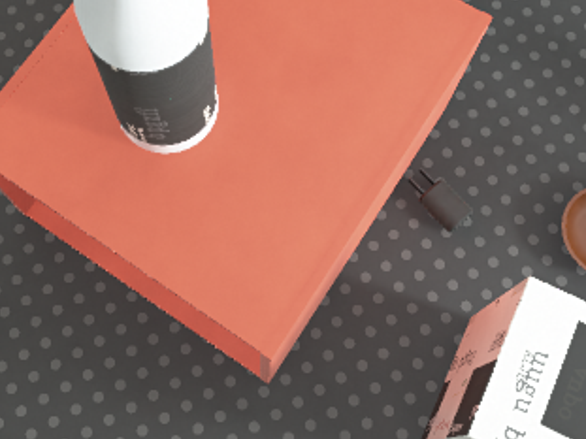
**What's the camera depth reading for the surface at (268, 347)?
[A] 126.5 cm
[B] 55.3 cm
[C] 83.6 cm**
B

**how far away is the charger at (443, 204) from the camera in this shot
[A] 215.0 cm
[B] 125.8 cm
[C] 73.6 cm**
C

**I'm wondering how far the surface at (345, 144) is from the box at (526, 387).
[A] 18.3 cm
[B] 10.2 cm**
A

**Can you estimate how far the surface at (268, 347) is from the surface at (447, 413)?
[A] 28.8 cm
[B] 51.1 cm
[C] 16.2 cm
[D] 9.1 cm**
C

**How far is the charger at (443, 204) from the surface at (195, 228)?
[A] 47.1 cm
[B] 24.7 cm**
B

